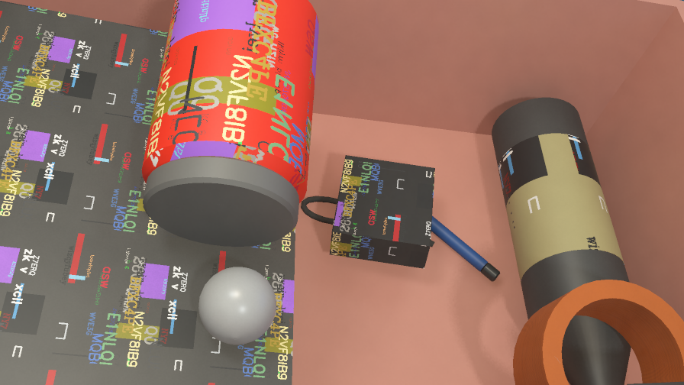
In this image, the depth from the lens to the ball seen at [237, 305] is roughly 36.1 cm.
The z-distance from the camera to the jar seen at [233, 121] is 35.9 cm.
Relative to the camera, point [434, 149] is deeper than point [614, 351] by 16.2 cm.
